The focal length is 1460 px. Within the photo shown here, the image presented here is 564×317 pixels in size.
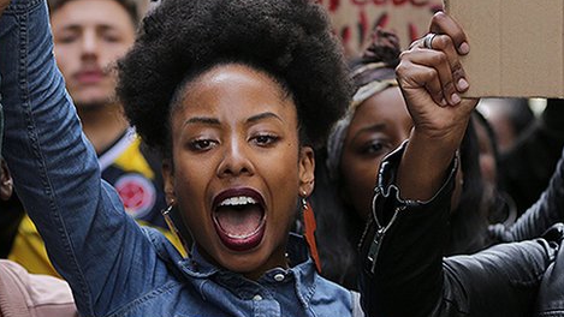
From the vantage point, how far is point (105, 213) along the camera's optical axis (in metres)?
2.74

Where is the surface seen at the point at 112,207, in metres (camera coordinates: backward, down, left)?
(-2.77, 0.09, 0.32)

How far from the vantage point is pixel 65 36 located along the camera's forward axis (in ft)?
16.6

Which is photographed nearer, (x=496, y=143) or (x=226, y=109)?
(x=226, y=109)

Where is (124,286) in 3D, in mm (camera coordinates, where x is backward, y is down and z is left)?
(-2761, 243, 299)

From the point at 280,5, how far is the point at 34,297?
83 cm

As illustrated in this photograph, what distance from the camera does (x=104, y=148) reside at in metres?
4.65

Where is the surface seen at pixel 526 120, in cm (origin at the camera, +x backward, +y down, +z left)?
(-709, -18, -117)

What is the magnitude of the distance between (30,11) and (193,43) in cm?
41

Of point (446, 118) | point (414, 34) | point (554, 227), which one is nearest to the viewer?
point (446, 118)

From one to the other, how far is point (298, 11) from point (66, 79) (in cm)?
199

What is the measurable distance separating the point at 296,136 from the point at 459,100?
466 mm

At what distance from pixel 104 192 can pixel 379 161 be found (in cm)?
115

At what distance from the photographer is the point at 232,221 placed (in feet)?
8.99

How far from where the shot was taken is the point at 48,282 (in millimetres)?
3306

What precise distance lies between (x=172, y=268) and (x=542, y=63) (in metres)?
0.82

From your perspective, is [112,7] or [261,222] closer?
[261,222]

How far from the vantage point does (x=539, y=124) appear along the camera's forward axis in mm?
5316

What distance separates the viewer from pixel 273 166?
2.76 metres

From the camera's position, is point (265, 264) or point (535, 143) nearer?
point (265, 264)

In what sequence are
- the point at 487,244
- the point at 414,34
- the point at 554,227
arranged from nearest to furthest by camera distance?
the point at 554,227 → the point at 487,244 → the point at 414,34

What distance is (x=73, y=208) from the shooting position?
2688mm

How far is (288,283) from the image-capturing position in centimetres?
281
